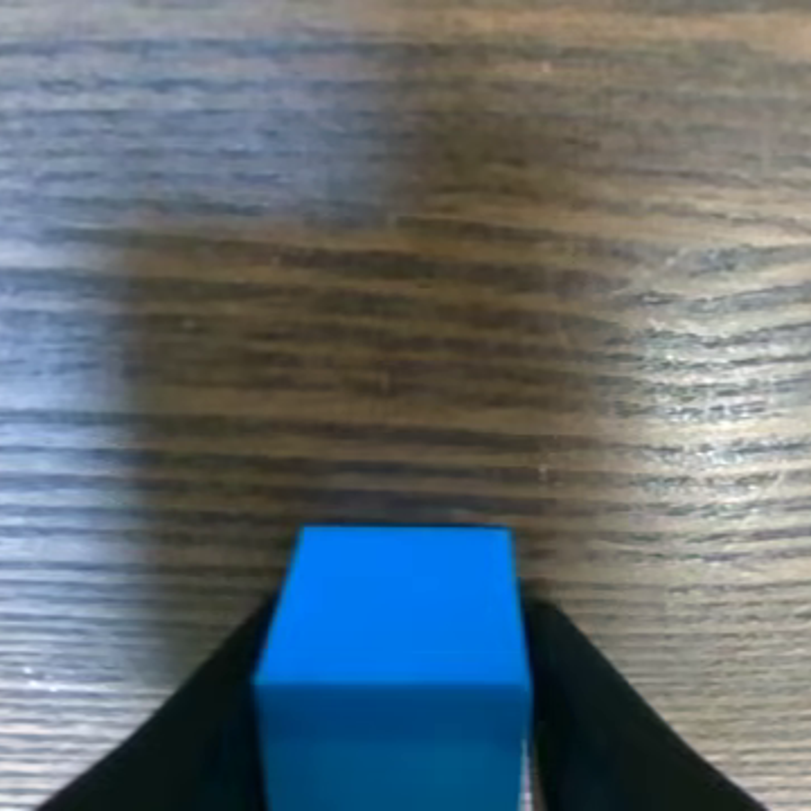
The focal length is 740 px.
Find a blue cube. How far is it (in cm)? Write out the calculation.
Pixel: (395, 683)
Edge pixels: (260, 669), (528, 669)
Apparent size = 528 − 260 = 268 px
Real size ≈ 2.5 cm
Depth = focal length × real size / apparent size = 740 × 2.5 / 268 = 6.9 cm
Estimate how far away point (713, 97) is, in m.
0.073
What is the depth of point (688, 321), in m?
0.081
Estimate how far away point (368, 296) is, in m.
0.080
